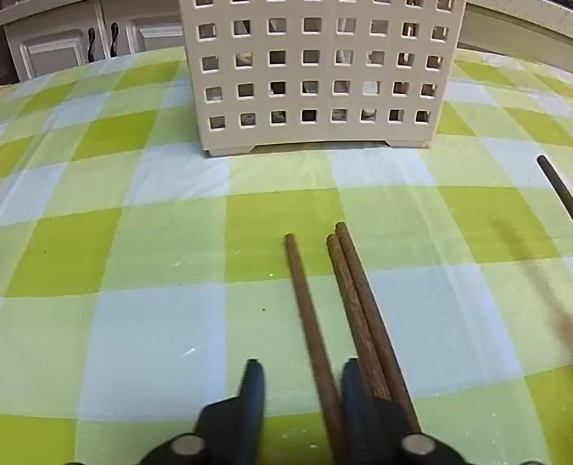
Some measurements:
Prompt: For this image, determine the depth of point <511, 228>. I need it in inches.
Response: Looks like 7.1 in.

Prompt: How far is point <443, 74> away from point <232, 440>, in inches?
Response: The distance is about 8.0 in.

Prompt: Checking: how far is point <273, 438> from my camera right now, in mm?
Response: 112 mm.

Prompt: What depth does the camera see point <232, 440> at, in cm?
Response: Maybe 7.8 cm.

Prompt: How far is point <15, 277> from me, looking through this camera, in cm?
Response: I'd say 16.2 cm.

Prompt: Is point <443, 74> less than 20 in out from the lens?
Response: Yes

